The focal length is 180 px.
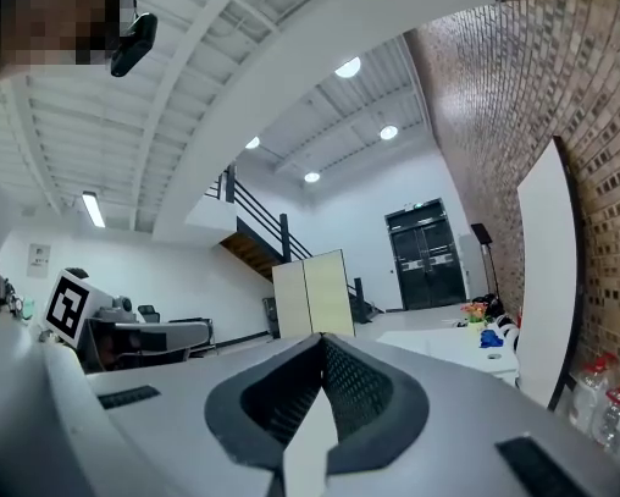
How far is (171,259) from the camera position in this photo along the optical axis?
12.090 ft

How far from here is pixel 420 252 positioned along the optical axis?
204.62 inches

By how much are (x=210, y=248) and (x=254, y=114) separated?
4.026 metres

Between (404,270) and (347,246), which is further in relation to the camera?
(347,246)

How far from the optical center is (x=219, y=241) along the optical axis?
4.014m

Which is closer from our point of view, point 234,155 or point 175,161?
point 234,155

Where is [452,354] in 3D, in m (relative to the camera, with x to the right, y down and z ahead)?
(0.678, 0.522, 0.672)

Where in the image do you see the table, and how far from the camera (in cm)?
[444, 348], 76.5 cm

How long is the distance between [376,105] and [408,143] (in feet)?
6.136

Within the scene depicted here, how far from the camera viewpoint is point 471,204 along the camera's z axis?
325.7 centimetres

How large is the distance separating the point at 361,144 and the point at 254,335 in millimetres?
7240

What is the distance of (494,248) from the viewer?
239.5 centimetres

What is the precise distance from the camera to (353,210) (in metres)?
6.702

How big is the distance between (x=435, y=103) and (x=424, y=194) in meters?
2.883

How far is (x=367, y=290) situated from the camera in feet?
19.995

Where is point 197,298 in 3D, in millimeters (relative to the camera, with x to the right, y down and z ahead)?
(-2643, 1163, 3912)

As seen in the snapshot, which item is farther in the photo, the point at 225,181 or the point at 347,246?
the point at 347,246

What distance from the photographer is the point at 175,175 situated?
1.895 meters
